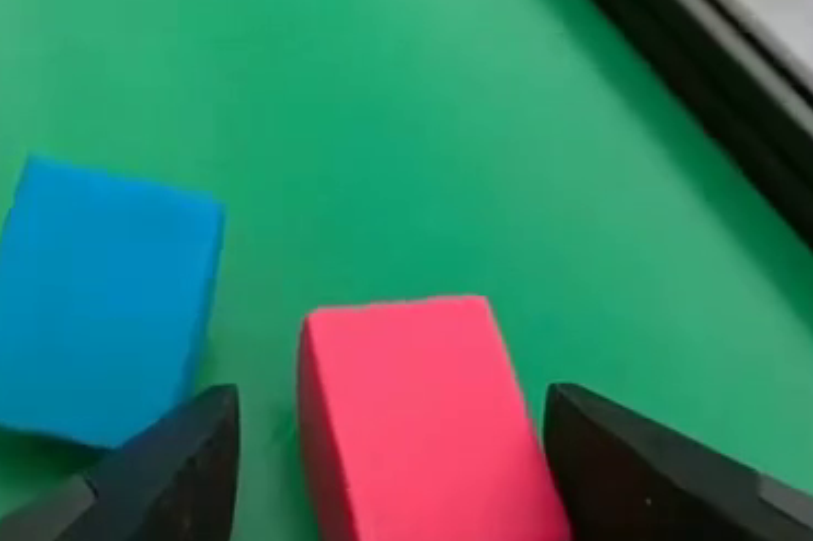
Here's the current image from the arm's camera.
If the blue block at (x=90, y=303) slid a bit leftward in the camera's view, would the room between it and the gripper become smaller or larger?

larger

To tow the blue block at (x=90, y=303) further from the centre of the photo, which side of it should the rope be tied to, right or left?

left

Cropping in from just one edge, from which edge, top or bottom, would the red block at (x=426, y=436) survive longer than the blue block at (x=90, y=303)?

top

